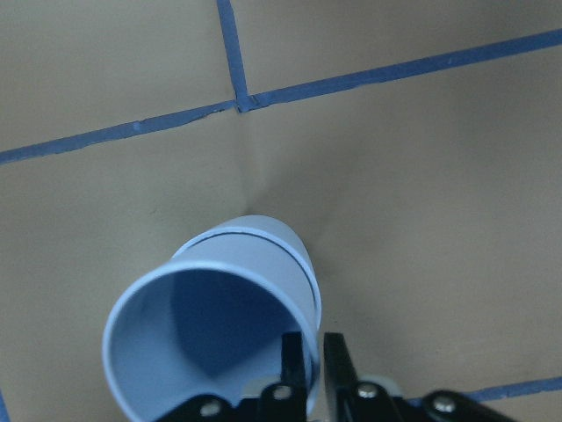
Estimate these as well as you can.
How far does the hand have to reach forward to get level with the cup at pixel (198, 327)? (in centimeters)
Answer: 5.1
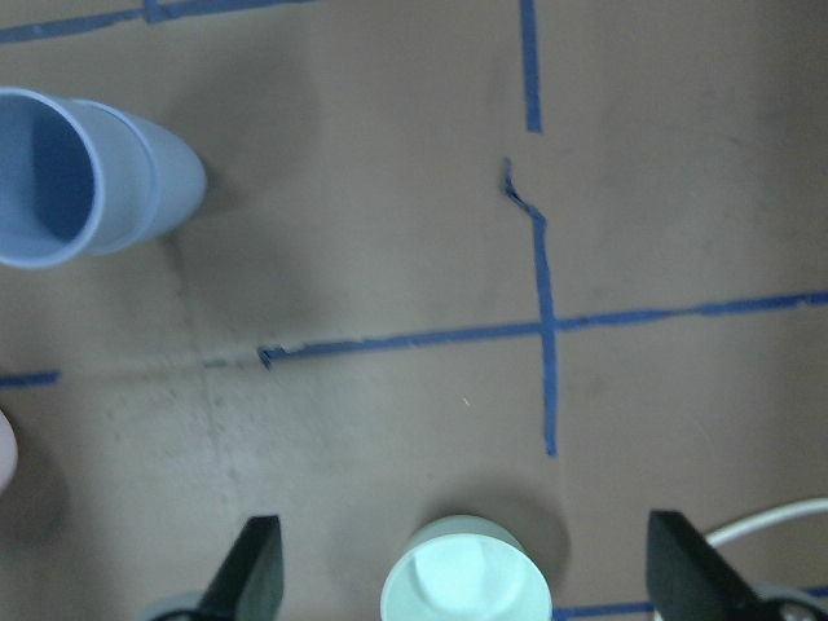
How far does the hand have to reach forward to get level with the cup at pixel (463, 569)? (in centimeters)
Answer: 28.7
